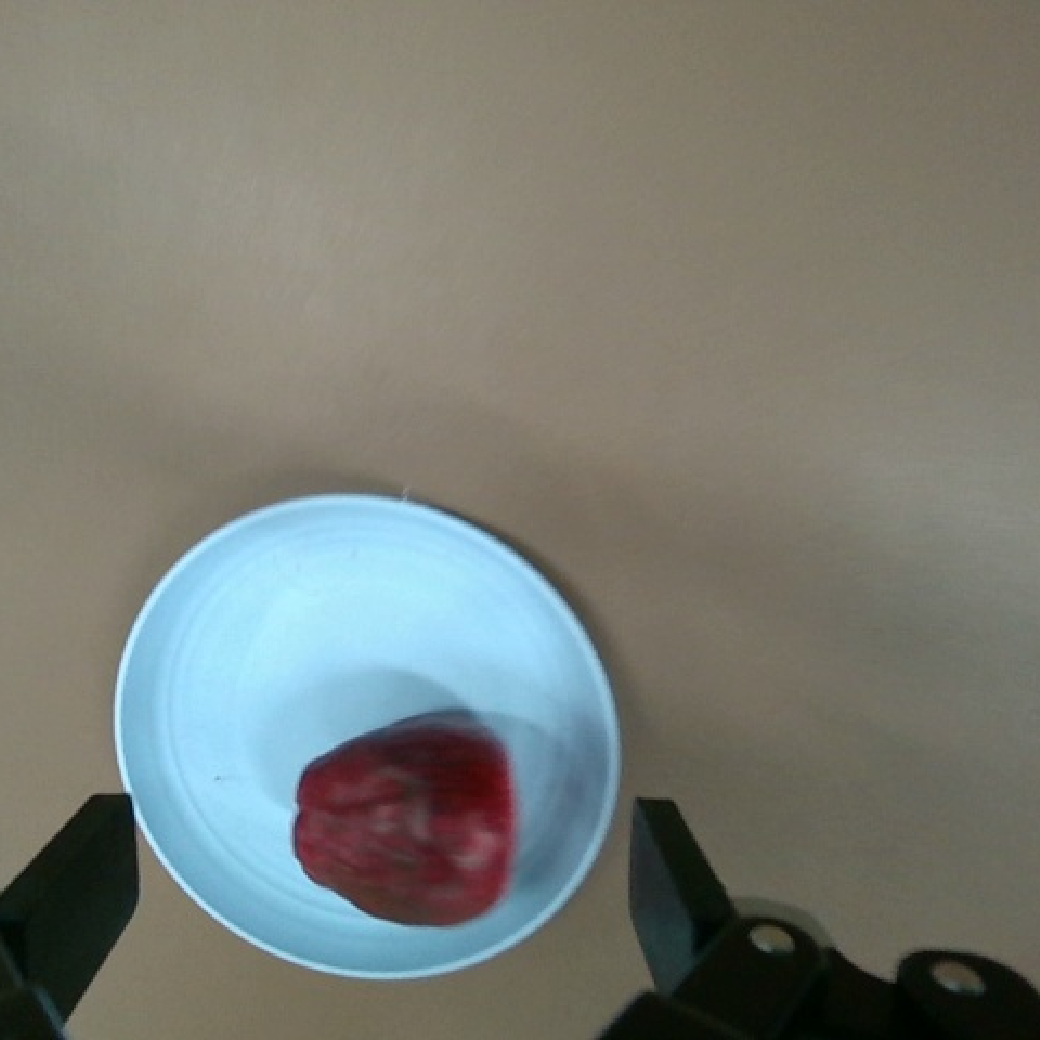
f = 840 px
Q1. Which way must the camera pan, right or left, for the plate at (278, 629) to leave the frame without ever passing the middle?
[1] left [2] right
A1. 2

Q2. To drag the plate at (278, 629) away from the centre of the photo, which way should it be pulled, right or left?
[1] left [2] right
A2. 1

